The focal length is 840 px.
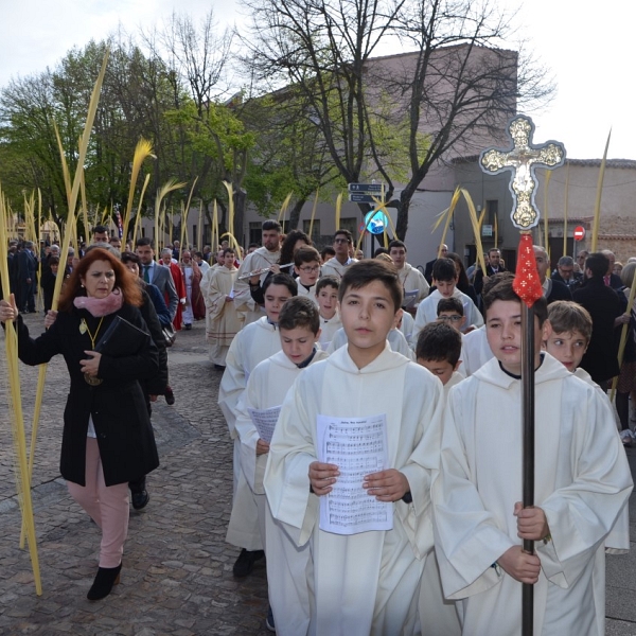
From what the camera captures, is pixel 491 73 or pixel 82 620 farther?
pixel 491 73

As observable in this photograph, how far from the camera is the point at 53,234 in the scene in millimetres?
34844

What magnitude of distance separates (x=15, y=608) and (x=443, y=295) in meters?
4.42

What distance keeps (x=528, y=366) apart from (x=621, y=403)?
6.22 m

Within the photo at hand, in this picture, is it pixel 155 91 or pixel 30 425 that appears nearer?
pixel 30 425

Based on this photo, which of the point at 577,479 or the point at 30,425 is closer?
the point at 577,479

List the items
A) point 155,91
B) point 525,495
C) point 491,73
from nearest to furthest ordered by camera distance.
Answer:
1. point 525,495
2. point 491,73
3. point 155,91

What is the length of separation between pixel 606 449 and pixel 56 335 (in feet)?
10.1

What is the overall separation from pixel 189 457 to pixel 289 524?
4278mm

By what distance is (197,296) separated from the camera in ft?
66.4

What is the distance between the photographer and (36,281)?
75.9ft

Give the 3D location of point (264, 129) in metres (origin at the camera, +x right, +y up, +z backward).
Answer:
(-1.74, 6.10, -27.19)

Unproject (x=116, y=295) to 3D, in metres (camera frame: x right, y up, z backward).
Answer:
(-1.14, 0.13, -4.75)

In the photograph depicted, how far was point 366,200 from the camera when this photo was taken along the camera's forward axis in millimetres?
12883

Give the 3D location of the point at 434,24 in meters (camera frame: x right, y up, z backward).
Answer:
(3.35, 8.46, -24.19)

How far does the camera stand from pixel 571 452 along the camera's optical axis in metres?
3.01

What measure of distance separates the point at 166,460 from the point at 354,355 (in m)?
4.35

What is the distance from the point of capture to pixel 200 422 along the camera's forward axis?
8.95m

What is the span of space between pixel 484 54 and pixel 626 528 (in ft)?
82.0

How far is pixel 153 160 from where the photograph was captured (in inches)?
1280

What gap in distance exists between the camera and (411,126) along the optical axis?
2495 centimetres

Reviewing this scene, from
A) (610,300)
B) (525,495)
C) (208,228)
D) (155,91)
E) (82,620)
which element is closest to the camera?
(525,495)

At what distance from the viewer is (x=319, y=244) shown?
4003 centimetres
